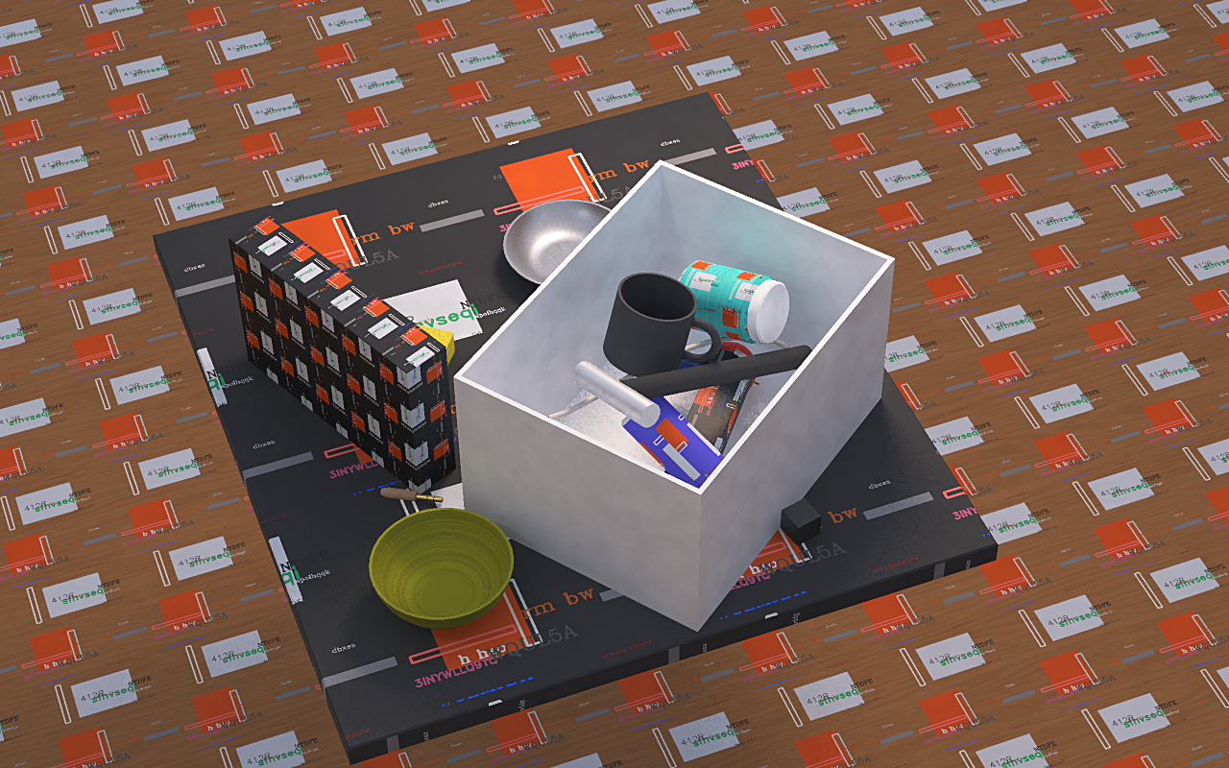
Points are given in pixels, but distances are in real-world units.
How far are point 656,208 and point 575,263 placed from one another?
0.17 metres

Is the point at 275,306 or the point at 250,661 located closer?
the point at 275,306

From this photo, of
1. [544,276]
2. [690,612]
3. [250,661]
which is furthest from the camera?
[250,661]

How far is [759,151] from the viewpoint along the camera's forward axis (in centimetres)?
447.9

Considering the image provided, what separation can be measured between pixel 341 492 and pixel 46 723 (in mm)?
1067

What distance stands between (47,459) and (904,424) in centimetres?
168.3

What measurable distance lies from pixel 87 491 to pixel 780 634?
43.78 inches

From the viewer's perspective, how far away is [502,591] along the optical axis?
2.61m

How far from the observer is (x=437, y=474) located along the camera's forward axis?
9.112 ft

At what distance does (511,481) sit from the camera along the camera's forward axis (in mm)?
2656

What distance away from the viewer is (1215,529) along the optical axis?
386.3cm

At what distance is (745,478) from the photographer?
257.5 cm

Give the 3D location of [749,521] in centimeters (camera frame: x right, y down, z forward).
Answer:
(14.2, 14.5, 264.0)

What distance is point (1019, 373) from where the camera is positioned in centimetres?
409.4

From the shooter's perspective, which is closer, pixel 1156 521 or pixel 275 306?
pixel 275 306

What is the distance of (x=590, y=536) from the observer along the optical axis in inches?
103.86

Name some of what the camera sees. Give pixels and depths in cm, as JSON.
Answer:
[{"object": "bowl", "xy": [442, 567], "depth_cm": 269.5}, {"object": "hammer", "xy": [682, 380], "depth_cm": 263.6}]

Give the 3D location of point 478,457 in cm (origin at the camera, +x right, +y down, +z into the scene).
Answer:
(-14.4, 7.8, 266.3)
